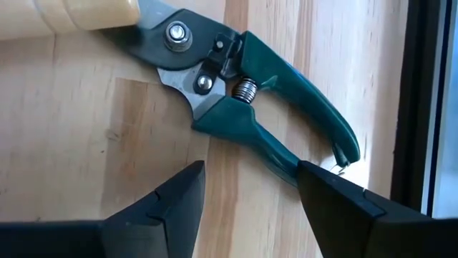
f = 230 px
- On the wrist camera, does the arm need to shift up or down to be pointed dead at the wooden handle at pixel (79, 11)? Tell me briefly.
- Up in the wrist-cam view.
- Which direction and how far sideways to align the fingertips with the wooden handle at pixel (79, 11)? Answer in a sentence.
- It's 0.061 m to the left.
